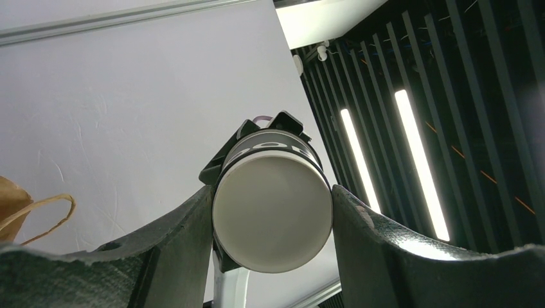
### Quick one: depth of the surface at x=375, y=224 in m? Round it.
about 0.1 m

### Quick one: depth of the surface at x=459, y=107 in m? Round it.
about 2.5 m

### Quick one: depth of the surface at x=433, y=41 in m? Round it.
about 2.6 m

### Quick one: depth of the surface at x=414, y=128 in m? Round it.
about 3.1 m

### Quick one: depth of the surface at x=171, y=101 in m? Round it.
about 0.8 m

